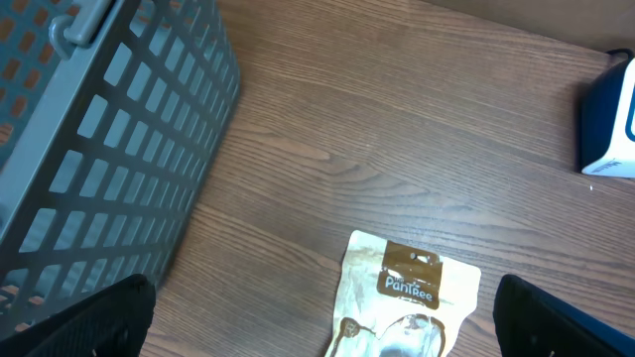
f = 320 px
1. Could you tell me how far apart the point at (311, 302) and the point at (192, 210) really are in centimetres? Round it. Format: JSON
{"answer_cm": 19}
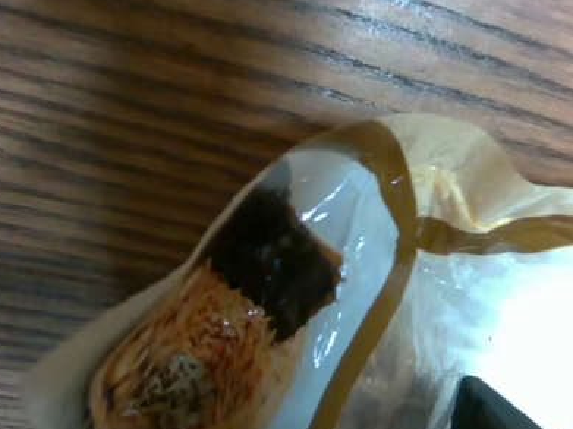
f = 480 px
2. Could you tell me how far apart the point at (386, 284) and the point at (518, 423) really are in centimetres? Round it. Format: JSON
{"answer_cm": 3}
